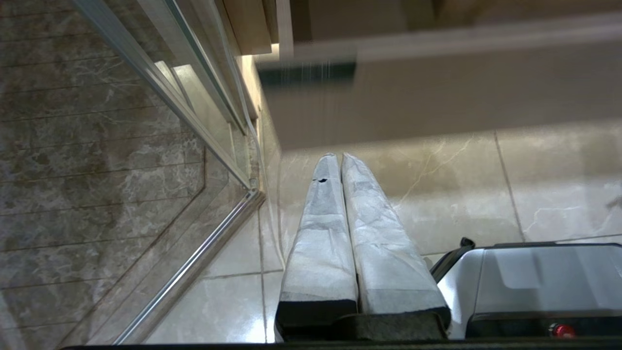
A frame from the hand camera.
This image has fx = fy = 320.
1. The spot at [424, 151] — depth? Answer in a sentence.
In this image, the depth of the spot at [424, 151] is roughly 72.5 cm.
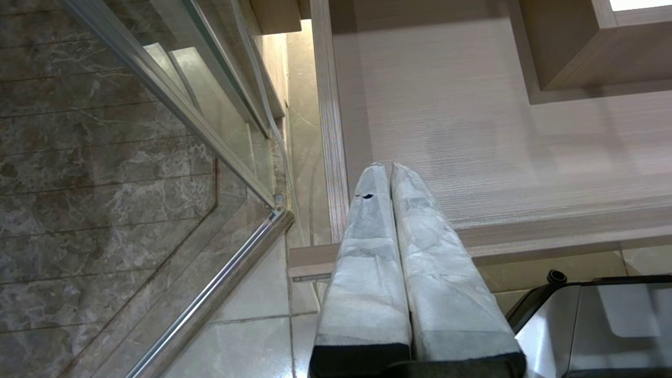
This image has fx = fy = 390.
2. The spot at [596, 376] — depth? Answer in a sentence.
In this image, the depth of the spot at [596, 376] is roughly 38.2 cm.
